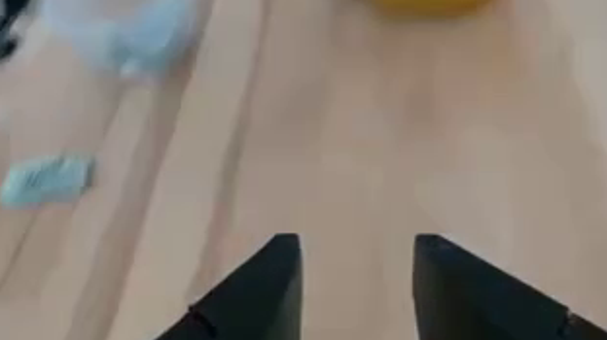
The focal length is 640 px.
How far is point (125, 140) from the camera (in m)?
0.390
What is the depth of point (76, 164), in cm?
37.8
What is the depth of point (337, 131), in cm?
35.5
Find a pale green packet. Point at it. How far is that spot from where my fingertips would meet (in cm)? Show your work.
Where the fingertips would meet: at (353, 262), depth ≈ 10.9 cm
Pale green packet: at (45, 179), depth ≈ 37.4 cm
Forward = object depth - fingertip depth = 37.4 - 10.9 = 26.5 cm
Right of the fingertips ≈ -15.6 cm
Down from the fingertips ≈ -0.3 cm
Straight-line distance = √(forward² + right² + down²) = √(26.5² + (-15.6)² + (-0.3)²) = 30.8 cm
